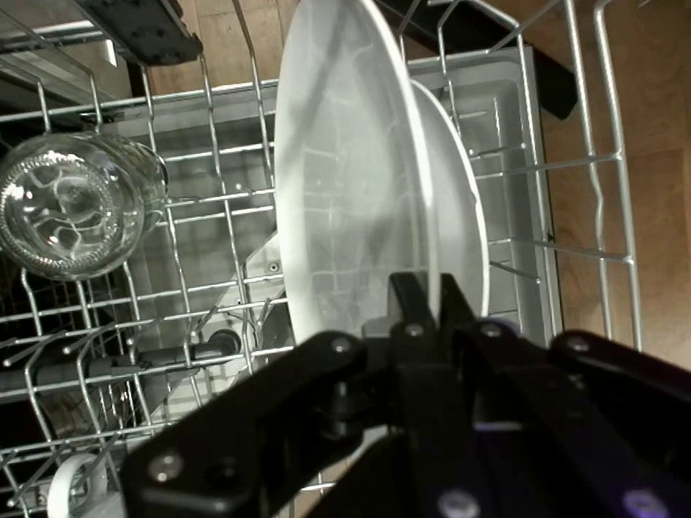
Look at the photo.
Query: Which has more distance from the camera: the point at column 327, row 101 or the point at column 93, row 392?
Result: The point at column 93, row 392
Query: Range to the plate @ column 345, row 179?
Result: Around 25 cm
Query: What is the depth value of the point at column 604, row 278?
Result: Around 34 cm
